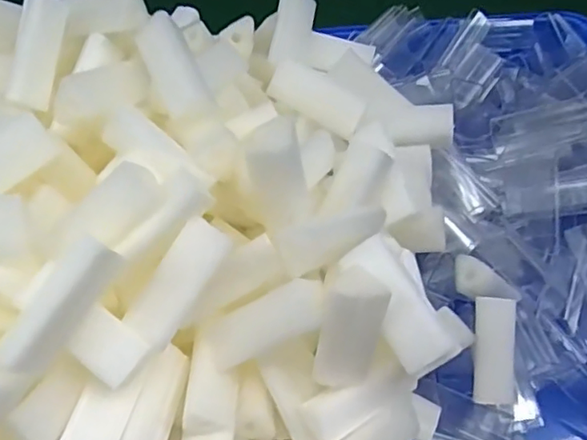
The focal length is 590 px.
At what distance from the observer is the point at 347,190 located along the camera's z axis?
0.796 ft

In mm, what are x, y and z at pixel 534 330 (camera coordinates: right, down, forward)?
(125, 57, 309)

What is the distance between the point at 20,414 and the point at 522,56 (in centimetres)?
39.2

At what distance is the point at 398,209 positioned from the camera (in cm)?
24.7

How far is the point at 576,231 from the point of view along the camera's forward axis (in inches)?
12.87

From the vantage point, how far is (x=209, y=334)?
0.708ft

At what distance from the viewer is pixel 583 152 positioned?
34.1cm

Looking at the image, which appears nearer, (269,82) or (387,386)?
(387,386)

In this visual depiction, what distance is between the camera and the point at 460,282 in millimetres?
267

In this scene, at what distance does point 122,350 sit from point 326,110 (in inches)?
5.87

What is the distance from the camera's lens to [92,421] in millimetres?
195

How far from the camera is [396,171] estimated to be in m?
0.252

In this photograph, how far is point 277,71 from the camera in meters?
0.275

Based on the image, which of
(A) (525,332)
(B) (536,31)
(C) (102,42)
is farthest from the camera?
(B) (536,31)

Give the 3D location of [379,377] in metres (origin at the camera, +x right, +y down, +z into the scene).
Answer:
(0.032, 0.058, 0.219)

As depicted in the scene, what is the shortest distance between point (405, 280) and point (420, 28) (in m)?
0.274

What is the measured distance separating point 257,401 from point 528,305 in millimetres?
163

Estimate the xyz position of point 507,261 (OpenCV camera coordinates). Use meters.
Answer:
(0.111, 0.021, 0.310)

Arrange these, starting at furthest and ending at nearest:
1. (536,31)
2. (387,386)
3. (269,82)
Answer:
(536,31) > (269,82) > (387,386)

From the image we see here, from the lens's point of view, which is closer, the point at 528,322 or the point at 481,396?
the point at 481,396

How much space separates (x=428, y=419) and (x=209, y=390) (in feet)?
0.329

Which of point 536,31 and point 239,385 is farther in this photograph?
point 536,31

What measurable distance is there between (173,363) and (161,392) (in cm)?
1.1
